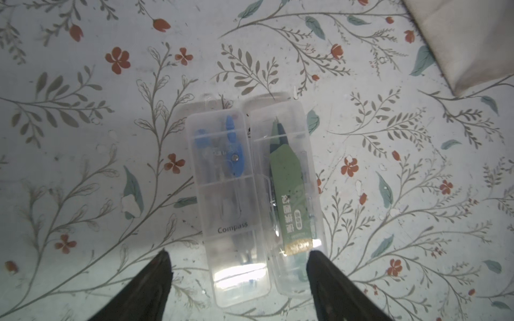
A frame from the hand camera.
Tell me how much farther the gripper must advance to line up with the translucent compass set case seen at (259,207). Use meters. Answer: To be level with the translucent compass set case seen at (259,207), the gripper must still advance 0.034 m.
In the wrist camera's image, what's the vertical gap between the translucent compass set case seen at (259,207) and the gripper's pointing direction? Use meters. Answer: Measured in the wrist cam image, the translucent compass set case seen at (259,207)'s vertical distance from the end effector's aim line is 0.003 m up.
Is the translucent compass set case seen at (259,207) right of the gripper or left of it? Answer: To bring the tool in line with the translucent compass set case seen at (259,207), nudge it right.
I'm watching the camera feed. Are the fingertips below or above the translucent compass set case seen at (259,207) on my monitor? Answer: The fingertips appear below the translucent compass set case seen at (259,207) in the photo.
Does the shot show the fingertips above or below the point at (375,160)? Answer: The fingertips appear below the point at (375,160) in the shot.
